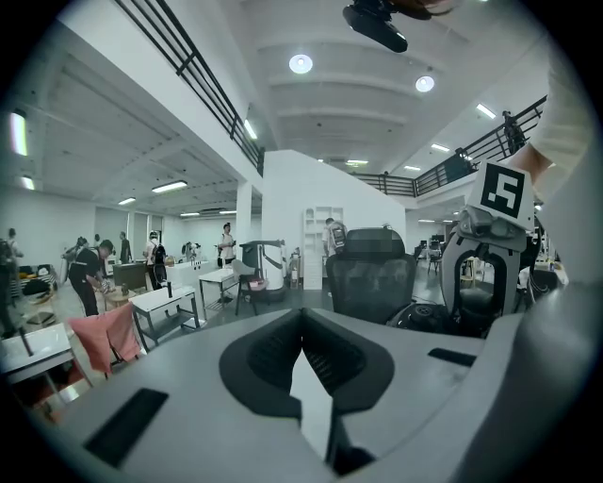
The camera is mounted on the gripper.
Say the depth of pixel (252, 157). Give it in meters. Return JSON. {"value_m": 3.83}
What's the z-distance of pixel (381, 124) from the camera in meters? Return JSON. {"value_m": 5.43}
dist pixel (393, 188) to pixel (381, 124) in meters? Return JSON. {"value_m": 3.36}
